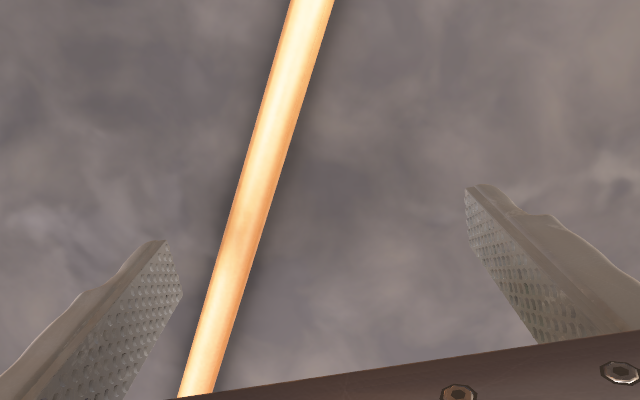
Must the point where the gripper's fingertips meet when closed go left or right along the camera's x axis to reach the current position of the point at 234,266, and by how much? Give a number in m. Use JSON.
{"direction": "left", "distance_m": 0.037}

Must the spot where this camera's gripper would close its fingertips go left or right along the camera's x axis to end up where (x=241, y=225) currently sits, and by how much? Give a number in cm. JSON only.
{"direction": "left", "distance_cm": 3.3}

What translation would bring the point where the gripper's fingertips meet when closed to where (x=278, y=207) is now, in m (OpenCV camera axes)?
(-0.018, -0.013, 0.039)

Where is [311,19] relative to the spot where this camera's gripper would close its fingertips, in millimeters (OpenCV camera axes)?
(-3, -84, 0)

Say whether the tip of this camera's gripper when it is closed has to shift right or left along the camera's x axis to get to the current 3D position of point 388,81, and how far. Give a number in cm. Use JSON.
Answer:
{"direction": "right", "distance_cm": 2.9}

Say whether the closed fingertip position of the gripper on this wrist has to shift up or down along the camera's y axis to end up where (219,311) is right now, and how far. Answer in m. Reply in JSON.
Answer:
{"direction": "down", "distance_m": 0.034}

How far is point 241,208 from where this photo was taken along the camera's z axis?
20.9 centimetres

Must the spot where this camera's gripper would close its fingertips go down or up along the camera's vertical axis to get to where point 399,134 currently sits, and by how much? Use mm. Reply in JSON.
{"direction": "up", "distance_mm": 44}

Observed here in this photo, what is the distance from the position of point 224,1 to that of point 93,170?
94 millimetres

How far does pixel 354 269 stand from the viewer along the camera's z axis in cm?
23.3

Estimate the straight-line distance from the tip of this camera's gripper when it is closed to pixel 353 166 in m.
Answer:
0.047

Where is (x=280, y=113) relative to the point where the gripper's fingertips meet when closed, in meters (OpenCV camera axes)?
(-0.015, -0.050, 0.010)

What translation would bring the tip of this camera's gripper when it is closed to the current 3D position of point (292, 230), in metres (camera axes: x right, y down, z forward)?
(-0.012, -0.002, 0.042)

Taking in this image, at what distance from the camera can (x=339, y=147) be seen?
215 mm

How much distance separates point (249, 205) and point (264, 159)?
2.1 centimetres

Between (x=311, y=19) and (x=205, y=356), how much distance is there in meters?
0.156

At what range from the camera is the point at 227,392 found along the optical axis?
2.92 inches

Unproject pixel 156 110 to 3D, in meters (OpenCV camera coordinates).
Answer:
(-0.070, -0.038, 0.211)

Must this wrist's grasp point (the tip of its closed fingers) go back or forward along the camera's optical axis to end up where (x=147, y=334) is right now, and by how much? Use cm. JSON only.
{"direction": "back", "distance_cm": 2.9}

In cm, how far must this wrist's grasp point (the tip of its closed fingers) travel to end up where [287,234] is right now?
4.5
